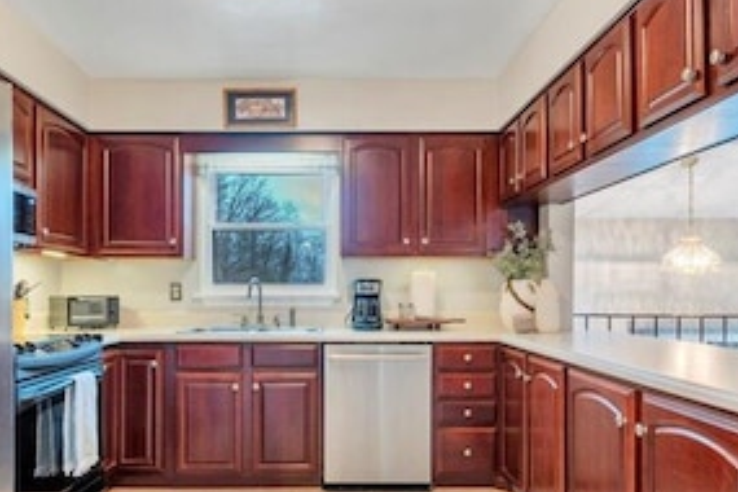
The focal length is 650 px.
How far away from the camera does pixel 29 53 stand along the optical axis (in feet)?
11.0

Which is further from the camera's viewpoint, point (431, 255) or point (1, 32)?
point (431, 255)

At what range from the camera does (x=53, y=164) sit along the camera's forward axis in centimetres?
360

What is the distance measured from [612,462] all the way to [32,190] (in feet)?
9.76

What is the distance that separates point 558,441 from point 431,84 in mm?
2440

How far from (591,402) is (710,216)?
763cm

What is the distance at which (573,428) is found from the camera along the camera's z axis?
8.33 feet

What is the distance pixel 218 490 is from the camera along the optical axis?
11.8 feet

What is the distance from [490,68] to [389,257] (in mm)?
1312

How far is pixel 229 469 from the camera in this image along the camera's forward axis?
363 cm

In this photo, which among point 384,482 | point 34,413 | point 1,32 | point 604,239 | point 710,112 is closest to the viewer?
point 710,112

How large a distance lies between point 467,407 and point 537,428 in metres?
0.73

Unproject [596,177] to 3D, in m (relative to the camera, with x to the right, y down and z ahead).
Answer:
(1.09, -0.31, 3.24)

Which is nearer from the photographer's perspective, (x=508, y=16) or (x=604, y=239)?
(x=508, y=16)

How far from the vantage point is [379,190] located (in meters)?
4.21

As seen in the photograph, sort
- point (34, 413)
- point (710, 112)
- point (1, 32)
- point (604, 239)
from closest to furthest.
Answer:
point (710, 112) → point (34, 413) → point (1, 32) → point (604, 239)

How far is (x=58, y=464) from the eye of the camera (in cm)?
265

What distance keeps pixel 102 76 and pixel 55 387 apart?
2206 millimetres

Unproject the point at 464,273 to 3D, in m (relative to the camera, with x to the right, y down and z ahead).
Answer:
(0.63, 0.20, 4.39)

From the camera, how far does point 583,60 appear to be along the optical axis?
2.88m

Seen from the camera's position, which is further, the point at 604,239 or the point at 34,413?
the point at 604,239

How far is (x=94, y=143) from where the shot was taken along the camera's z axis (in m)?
4.11

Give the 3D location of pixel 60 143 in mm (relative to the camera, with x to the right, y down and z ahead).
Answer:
(-1770, -567, 3723)
